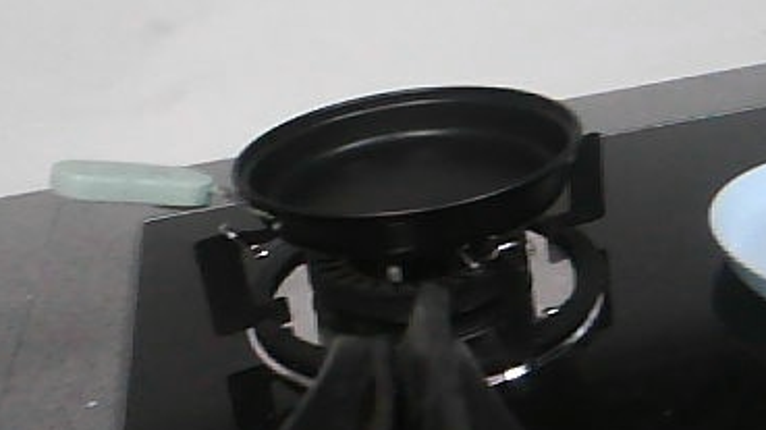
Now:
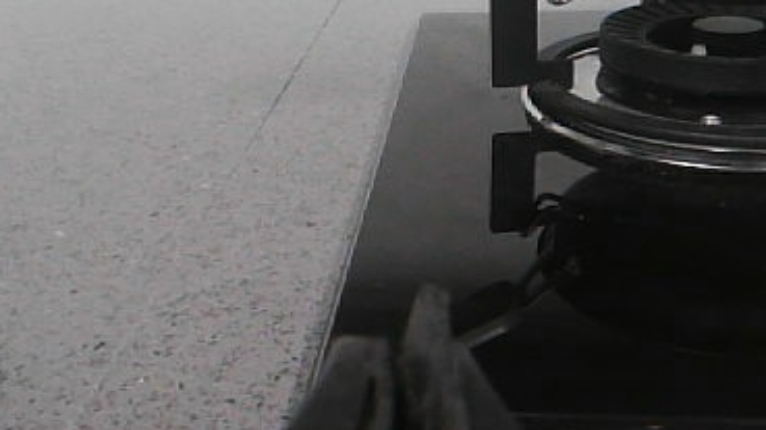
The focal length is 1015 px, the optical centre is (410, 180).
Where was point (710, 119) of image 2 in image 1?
hidden
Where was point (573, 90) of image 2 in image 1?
[292, 323]
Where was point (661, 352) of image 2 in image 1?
out of view
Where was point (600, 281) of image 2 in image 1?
out of view
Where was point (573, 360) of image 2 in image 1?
out of view
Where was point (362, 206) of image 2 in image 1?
out of view
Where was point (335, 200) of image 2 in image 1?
out of view
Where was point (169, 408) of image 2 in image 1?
out of view
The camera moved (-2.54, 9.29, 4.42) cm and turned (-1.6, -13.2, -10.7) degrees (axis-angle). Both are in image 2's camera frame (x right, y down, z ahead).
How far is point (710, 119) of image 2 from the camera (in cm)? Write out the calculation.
Match in image 1: hidden, so can't triangulate
Depth ~ 39.8 cm
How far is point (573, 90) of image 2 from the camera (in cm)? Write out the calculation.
Match in image 1: (292, 323)
Lens distortion: small
Corrected for the turn = (292, 323) rotated by (1.6, 13.2, 10.7) degrees = (504, 291)
Shift in y = 291 - 90 = 201 px
Pixels from centre = 291 - 180 = 111 px
Depth = (focal length * move down - pixels from centre * move ahead) / shift = (1015 * 9.29 - 111 * 4.42) / 201 = (9429.35 - 490.62) / 201 = 8938.73 / 201 = 44.5 cm
